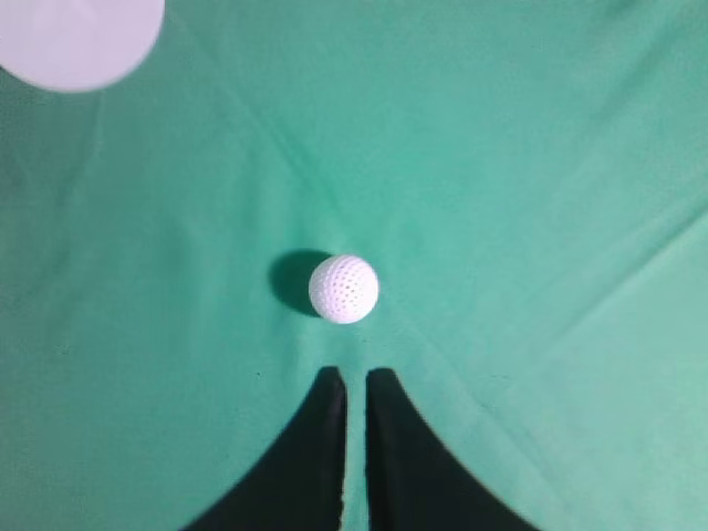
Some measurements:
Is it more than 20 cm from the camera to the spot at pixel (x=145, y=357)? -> yes
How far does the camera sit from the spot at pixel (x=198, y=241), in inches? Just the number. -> 13.5
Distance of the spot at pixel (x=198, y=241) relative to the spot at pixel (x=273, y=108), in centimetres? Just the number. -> 9.9
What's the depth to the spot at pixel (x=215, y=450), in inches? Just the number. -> 12.8
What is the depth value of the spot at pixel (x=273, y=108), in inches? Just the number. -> 14.0
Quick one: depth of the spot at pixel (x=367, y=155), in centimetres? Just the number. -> 35.5
